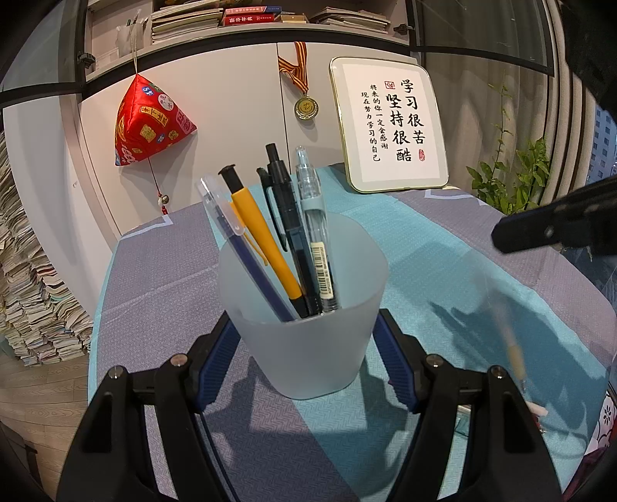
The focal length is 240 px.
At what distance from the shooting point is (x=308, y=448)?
0.347ft

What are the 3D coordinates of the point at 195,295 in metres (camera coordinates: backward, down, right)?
(-0.209, 0.043, -0.112)

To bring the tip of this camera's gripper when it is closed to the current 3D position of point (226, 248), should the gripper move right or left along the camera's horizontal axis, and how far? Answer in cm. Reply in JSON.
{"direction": "left", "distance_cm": 4.1}

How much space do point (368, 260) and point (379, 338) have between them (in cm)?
3.8

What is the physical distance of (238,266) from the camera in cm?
11.6

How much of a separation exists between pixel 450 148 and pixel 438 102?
0.194 meters

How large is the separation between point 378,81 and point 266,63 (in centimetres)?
31.4

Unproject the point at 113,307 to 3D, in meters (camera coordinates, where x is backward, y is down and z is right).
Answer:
(-0.192, 0.063, -0.222)

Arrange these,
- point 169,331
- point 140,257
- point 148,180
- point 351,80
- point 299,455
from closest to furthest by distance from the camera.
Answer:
1. point 299,455
2. point 169,331
3. point 140,257
4. point 351,80
5. point 148,180

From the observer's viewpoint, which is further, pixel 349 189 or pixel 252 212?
pixel 349 189

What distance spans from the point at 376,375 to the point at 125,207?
649 mm

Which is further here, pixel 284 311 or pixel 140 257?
pixel 140 257

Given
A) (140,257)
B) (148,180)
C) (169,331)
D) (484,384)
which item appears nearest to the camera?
(484,384)

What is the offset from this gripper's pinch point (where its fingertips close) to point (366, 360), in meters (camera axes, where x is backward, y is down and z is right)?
(-0.022, 0.042, 0.040)

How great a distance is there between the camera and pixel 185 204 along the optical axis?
0.553m

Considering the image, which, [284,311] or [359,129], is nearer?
[284,311]

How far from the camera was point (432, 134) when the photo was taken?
1.104ft

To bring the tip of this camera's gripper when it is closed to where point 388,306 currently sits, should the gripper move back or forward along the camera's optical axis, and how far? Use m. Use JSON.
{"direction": "forward", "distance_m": 0.058}

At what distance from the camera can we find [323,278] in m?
0.119

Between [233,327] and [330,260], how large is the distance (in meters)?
0.058

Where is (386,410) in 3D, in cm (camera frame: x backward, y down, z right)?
(-12.1, 10.1, 4.9)

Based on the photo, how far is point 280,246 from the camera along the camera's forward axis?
12.5 centimetres

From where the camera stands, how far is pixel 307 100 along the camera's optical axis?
0.531 m

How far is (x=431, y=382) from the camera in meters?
0.066

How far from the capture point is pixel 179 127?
1.311 feet

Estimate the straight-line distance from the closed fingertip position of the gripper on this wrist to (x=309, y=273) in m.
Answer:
0.025

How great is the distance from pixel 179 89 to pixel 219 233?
0.402 metres
